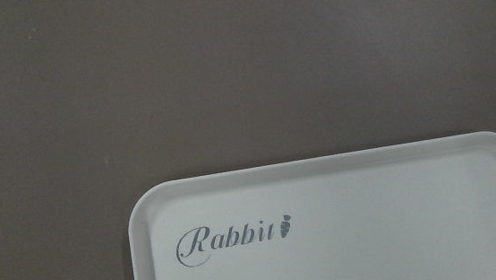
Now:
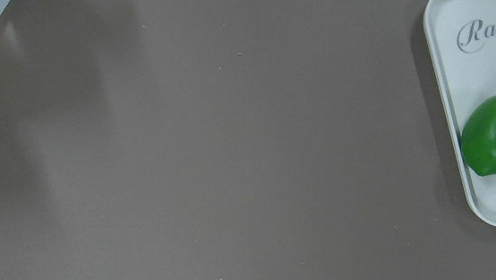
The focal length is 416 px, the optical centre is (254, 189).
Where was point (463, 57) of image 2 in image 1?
[182, 272]
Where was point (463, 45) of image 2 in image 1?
[183, 256]
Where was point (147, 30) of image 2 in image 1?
out of view
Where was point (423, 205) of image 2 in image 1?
out of view
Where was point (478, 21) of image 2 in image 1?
[205, 228]
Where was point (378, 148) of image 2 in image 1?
out of view
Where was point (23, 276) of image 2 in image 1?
out of view
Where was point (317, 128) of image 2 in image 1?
out of view
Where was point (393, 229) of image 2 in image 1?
out of view
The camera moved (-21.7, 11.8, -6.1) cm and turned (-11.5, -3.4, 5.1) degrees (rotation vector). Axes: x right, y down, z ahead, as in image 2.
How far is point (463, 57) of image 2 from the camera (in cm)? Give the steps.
Match in image 1: (182, 272)
Lens distortion: small
With the camera's turn undone = (182, 272) rotated by (11.5, 3.4, -5.1) degrees = (212, 192)
Parallax in x = 212 − 463 = -251 px
Pixels from centre = 212 − 254 = -42 px
Depth = (focal length × move right − pixels from centre × move ahead) / parallax = (416 × (-21.7) − (-42) × (-6.1)) / (-251) = (-9027.2 − 256.2) / (-251) = -9283.4 / (-251) = 37.0 cm
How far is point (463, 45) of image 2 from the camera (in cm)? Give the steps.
Match in image 1: (183, 256)
Lens distortion: small
With the camera's turn undone = (183, 256) rotated by (11.5, 3.4, -5.1) degrees = (211, 177)
Parallax in x = 211 − 463 = -252 px
Pixels from centre = 211 − 254 = -43 px
Depth = (focal length × move right − pixels from centre × move ahead) / parallax = (416 × (-21.7) − (-43) × (-6.1)) / (-252) = (-9027.2 − 262.3) / (-252) = -9289.5 / (-252) = 36.9 cm
